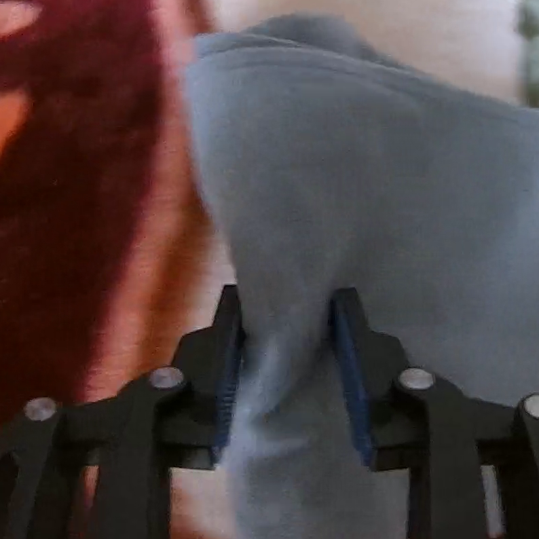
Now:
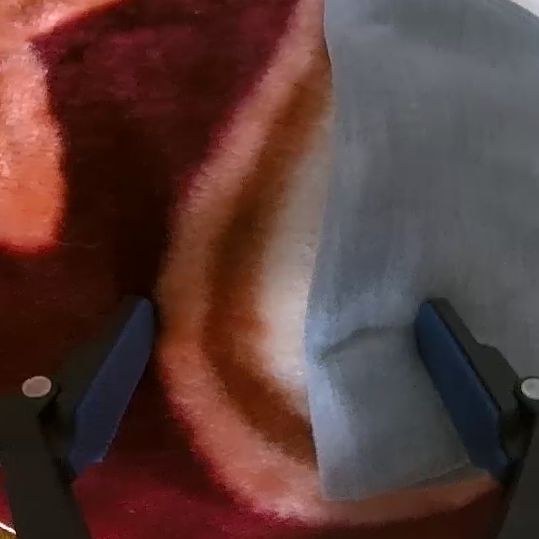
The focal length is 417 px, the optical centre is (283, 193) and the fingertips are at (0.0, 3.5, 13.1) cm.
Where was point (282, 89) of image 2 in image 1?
[153, 265]
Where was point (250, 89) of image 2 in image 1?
[121, 274]
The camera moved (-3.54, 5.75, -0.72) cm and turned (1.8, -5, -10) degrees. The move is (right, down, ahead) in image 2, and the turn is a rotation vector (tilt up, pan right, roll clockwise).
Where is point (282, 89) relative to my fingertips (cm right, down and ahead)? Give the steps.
In image 1: (153, 265)
Lens distortion: small
Corrected for the turn = (153, 265) rotated by (-1.8, 5, 10) degrees = (180, 256)
Shift in y = 256 - 89 = 167 px
Pixels from centre = 256 - 193 = 63 px
Depth = (focal length * move down - pixels from centre * move ahead) / shift = (417 * 5.75 - 63 * (-0.72)) / 167 = (2397.75 - (-45.36)) / 167 = 2443.11 / 167 = 14.6 cm
Right of the camera = (x - centre x) * depth / focal length = (282 - 283) * 14.6 / 417 = 0.0 cm
Down from the camera = (y - centre y) * depth / focal length = (89 - 193) * 14.6 / 417 = -3.6 cm
From the fingertips = (right, down, depth) - fingertips = (0.0, -3.6, 14.6) - (0.0, 3.5, 13.1) = (0.0, -7.1, 1.5) cm
Would the fingertips close on that exact spot? no
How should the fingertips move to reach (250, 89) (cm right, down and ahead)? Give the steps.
In image 1: (121, 274)
Lens distortion: large, but it has little effect on this depth
Corrected for the turn = (121, 274) rotated by (-1.8, 5, 10) degrees = (148, 259)
Shift in y = 259 - 89 = 170 px
Pixels from centre = 259 - 193 = 66 px
Depth = (focal length * move down - pixels from centre * move ahead) / shift = (417 * 5.75 - 66 * (-0.72)) / 170 = (2397.75 - (-47.52)) / 170 = 2445.27 / 170 = 14.4 cm
Right of the camera = (x - centre x) * depth / focal length = (250 - 283) * 14.4 / 417 = -1.1 cm
Down from the camera = (y - centre y) * depth / focal length = (89 - 193) * 14.4 / 417 = -3.6 cm
From the fingertips = (right, down, depth) - fingertips = (-1.1, -3.6, 14.4) - (0.0, 3.5, 13.1) = (-1.1, -7.1, 1.3) cm
Would the fingertips close on that exact spot? no
